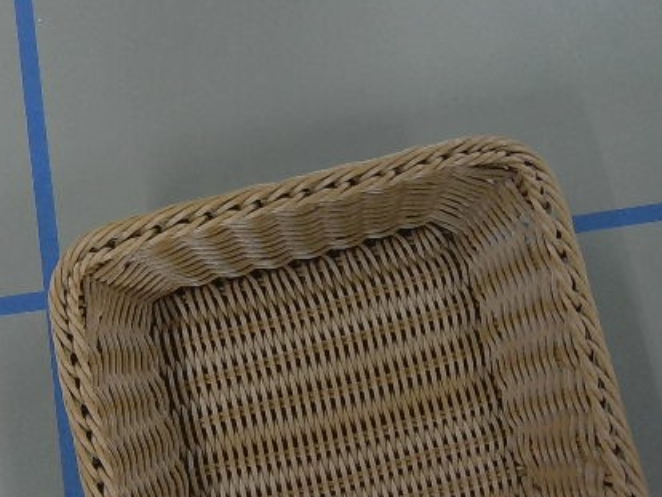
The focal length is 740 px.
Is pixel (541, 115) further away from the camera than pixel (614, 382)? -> Yes
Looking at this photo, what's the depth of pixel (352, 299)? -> The camera is 39.7 centimetres from pixel (352, 299).
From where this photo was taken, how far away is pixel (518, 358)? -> Estimated at 38.5 centimetres.
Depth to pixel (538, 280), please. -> About 36.6 centimetres from the camera.
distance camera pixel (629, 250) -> It's about 43.2 centimetres away.
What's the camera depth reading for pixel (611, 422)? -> Somewhere near 35.0 centimetres.
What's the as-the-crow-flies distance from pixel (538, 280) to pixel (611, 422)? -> roughly 7.2 centimetres
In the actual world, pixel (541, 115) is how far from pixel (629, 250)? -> I get 9.1 centimetres.
